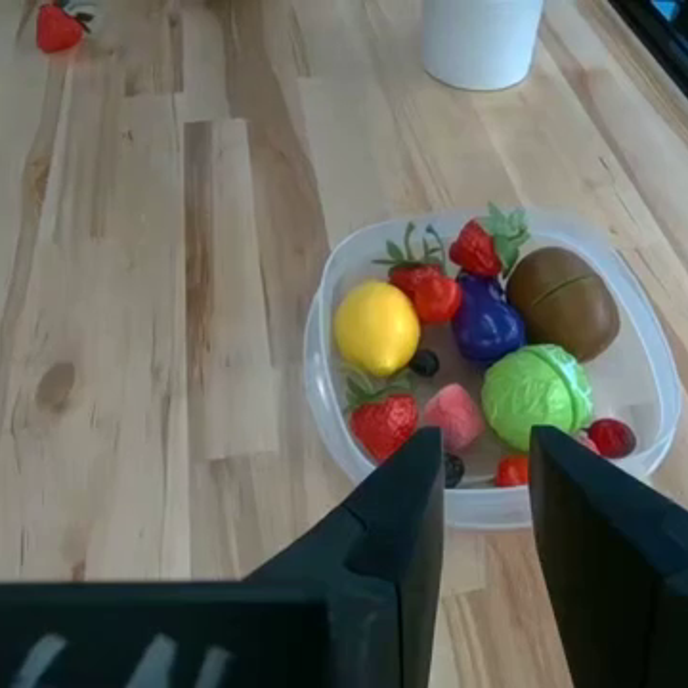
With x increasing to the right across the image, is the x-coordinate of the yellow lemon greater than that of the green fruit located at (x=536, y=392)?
No
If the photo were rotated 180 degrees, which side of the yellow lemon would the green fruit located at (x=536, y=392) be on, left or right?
Left
